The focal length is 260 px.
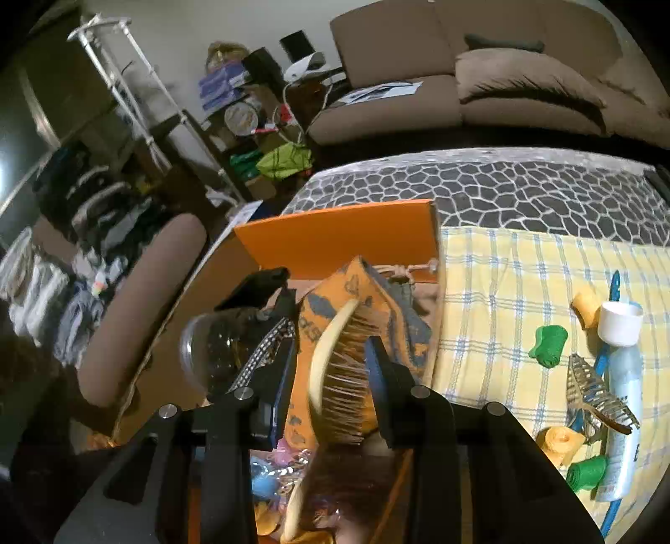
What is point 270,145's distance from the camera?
3.733 ft

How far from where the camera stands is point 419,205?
0.175 metres

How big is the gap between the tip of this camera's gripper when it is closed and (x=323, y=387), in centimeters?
2.5

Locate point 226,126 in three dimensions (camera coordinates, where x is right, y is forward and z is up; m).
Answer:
(-0.633, 1.306, 0.937)

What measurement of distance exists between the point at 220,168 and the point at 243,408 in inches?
47.42

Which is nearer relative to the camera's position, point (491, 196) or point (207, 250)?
point (491, 196)

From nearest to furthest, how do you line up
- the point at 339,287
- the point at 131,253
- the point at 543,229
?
1. the point at 339,287
2. the point at 543,229
3. the point at 131,253

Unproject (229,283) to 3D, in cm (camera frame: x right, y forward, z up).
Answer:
(-11.7, 28.9, -0.8)

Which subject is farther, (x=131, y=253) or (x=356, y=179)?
(x=131, y=253)

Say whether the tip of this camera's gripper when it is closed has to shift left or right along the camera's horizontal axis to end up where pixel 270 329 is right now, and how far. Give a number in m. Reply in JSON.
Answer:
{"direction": "left", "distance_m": 0.042}

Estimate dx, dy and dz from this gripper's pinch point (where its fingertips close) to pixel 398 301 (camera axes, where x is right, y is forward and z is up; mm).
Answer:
(45, 36, 21)

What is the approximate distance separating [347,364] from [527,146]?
0.887m

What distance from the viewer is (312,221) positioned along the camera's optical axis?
0.762 ft

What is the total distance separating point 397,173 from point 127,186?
94.3 centimetres

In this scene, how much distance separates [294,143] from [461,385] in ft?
3.805

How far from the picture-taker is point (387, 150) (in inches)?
32.87

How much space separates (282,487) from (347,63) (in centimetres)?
159.6

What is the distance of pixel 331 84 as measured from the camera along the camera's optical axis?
3.119 ft

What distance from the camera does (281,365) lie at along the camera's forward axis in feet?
0.319

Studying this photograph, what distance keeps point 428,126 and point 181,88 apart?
156.0cm

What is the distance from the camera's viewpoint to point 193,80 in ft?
3.837

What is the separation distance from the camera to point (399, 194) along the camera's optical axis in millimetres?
347

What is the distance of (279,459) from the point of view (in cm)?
15.5

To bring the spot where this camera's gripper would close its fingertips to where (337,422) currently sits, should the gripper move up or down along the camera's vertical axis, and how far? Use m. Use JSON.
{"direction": "down", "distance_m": 0.045}

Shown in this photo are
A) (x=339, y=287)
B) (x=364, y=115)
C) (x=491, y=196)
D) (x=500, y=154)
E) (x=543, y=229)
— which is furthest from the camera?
(x=364, y=115)

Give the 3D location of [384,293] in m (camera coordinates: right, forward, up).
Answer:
(0.037, 0.167, -0.010)

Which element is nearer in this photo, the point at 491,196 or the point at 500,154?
the point at 491,196
